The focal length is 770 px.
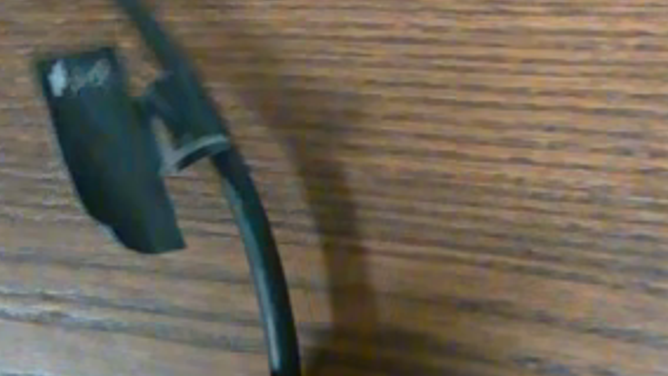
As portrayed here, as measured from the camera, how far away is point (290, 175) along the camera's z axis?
0.337 feet

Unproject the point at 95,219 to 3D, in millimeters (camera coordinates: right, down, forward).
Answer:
(-31, 4, 99)

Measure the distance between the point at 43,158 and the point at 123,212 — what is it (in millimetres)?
21

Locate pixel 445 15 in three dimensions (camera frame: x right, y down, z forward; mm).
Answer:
(15, -23, 100)

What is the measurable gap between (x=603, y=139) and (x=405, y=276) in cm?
3.0

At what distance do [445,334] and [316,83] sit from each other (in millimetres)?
37

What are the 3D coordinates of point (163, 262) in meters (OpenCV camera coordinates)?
(-0.024, 0.010, 0.106)

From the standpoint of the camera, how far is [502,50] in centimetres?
9.8

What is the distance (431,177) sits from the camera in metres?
0.099

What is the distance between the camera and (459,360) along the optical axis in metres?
0.098

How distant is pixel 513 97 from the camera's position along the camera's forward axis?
3.85 inches

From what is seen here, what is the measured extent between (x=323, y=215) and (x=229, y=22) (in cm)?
3.0

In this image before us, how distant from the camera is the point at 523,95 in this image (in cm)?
9.8

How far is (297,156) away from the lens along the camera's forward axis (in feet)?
0.337

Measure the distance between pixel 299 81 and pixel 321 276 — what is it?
0.086 feet

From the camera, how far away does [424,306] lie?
99mm

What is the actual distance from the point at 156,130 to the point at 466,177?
0.131 ft

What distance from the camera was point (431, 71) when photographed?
0.100m
